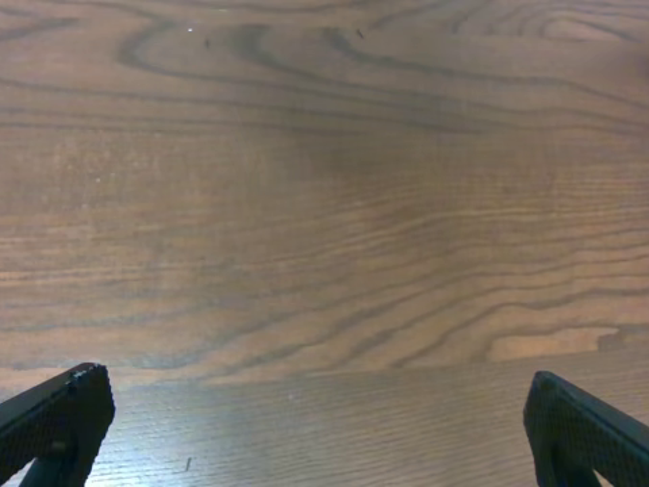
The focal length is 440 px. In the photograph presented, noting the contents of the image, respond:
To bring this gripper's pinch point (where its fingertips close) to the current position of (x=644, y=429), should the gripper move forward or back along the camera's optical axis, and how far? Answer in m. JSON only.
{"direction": "back", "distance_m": 0.026}

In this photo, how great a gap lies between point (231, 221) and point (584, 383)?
31.7 cm

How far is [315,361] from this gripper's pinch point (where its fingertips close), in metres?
0.242

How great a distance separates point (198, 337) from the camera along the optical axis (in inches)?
12.53

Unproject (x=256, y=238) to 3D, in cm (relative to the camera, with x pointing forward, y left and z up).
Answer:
(33.7, 5.3, 0.4)

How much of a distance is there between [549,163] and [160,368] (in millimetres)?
366

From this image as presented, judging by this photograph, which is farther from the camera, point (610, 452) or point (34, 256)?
point (34, 256)

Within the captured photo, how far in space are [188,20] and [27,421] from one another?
363 millimetres

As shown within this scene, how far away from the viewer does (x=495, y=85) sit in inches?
15.64

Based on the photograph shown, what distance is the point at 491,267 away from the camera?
0.368 metres

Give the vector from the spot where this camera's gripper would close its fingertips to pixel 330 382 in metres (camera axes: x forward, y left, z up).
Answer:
(0.235, -0.007, -0.070)

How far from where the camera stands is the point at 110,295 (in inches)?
12.29

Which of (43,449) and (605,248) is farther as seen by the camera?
(605,248)

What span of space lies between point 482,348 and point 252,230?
8.10 inches

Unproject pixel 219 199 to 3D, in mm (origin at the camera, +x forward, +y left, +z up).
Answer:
(337, 81, 34)

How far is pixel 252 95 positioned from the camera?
35.5cm

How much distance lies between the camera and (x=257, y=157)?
0.348 meters

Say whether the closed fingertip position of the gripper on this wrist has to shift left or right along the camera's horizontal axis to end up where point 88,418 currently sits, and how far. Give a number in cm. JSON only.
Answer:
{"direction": "left", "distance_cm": 4.5}

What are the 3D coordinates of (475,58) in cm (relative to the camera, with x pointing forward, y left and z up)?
(39.8, -13.6, 16.7)

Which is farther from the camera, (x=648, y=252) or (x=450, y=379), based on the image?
(x=648, y=252)

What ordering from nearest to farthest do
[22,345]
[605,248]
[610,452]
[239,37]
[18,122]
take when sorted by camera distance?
[610,452] < [22,345] < [18,122] < [239,37] < [605,248]

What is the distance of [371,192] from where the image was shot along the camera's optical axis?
1.181 feet

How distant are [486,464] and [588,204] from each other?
23.9 centimetres

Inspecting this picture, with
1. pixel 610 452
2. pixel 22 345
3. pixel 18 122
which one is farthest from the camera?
pixel 18 122

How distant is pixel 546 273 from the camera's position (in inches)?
14.80

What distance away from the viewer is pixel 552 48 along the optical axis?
0.415 m

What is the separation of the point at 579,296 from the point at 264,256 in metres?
0.269
